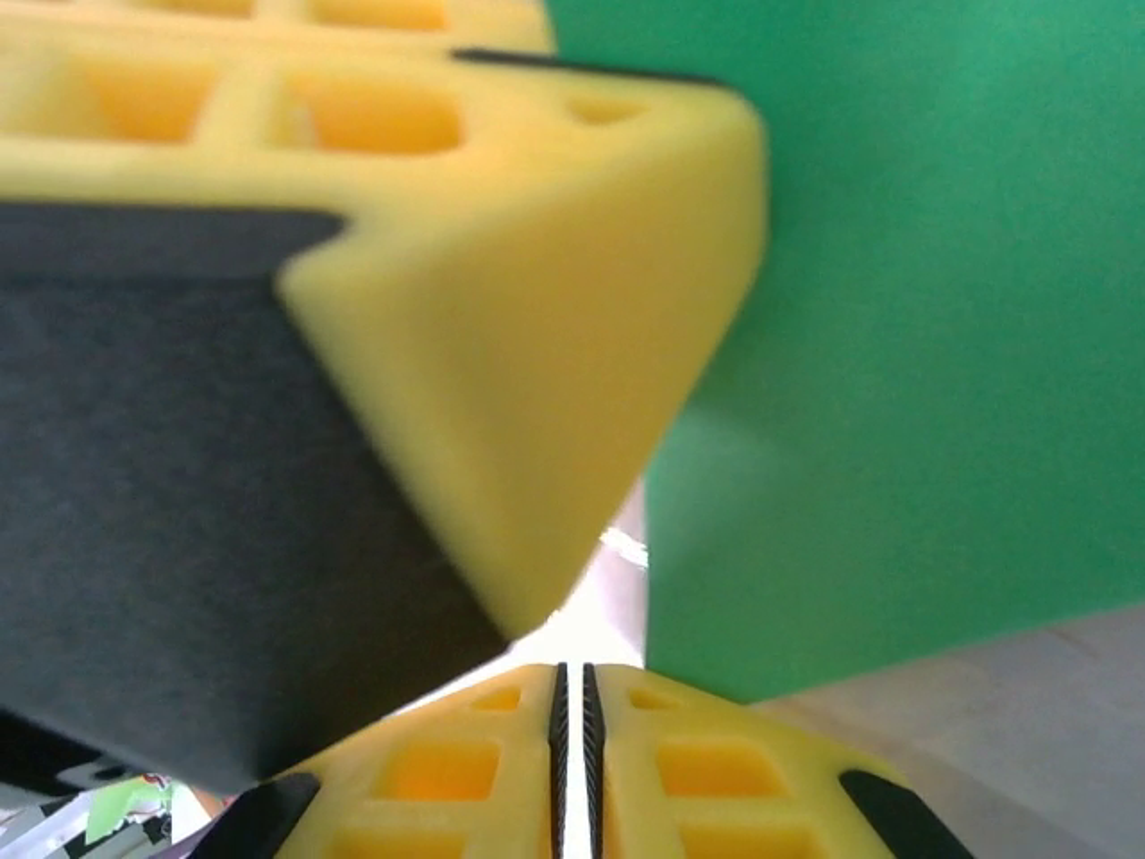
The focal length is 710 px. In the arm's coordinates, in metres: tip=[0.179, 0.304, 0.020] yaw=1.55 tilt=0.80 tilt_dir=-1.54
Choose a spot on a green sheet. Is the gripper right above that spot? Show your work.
Green sheet: at (900, 466)
Spot straight below the gripper: (634, 650)
Gap right in the picture: about 0.029 m
Gap up in the picture: about 0.044 m
Picture right, in the arm's axes = (cos(yaw), sin(yaw)) = (cos(1.55), sin(1.55)) = (0.021, 1.000)
Picture up, in the arm's axes = (-sin(yaw), cos(yaw)) = (-1.000, 0.021)
Move = gap right * picture right + gap up * picture up = 0.029 * (0.021, 1.000) + 0.044 * (-1.000, 0.021) = (-0.043, 0.030) m
Target = tip + move = (0.179, 0.304) + (-0.043, 0.030) = (0.136, 0.334) m
Length of the move = sqrt((-0.043)^2 + 0.030^2) = 0.052 m
Lined up (within 0.02 m)? 0.052 >= 0.02, so no
